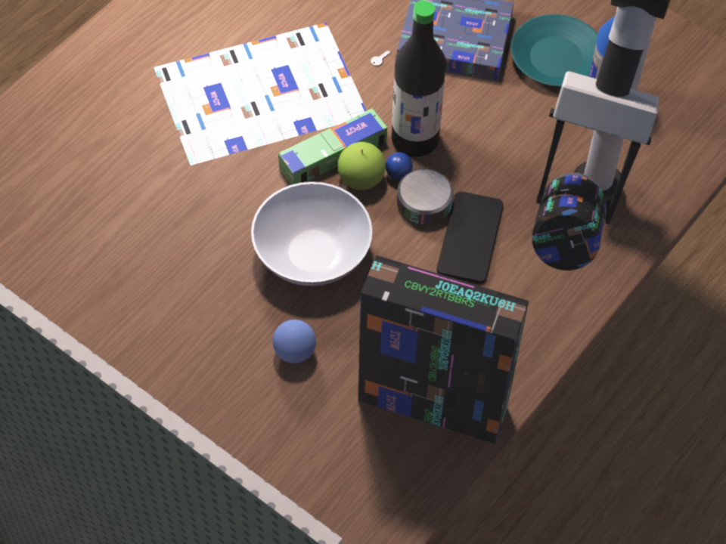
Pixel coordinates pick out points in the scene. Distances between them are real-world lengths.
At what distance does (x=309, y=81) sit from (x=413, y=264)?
388 mm

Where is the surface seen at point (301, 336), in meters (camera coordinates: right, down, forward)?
(-0.087, 0.091, 2.170)

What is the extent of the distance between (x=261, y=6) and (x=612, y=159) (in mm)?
681

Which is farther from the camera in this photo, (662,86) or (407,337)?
(662,86)

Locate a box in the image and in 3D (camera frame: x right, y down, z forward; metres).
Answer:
(438, 347), at (0.097, 0.098, 1.984)

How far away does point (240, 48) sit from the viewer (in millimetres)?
2532

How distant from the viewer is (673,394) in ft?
10.03

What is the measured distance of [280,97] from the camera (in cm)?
247.7

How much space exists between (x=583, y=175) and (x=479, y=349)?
0.27 meters

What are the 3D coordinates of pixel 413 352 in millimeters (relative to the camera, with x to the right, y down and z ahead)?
(66, 106, 2016)

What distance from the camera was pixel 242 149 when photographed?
2.42 m

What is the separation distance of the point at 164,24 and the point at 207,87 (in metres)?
0.15

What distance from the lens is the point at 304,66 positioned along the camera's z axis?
8.244 feet

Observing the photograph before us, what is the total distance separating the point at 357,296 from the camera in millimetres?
2276

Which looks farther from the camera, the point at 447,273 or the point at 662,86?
the point at 662,86

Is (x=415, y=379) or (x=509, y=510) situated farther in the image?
(x=509, y=510)

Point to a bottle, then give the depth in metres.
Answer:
[418,87], 2.273 metres

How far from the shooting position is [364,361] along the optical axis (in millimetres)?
2081

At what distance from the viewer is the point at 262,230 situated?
7.536ft
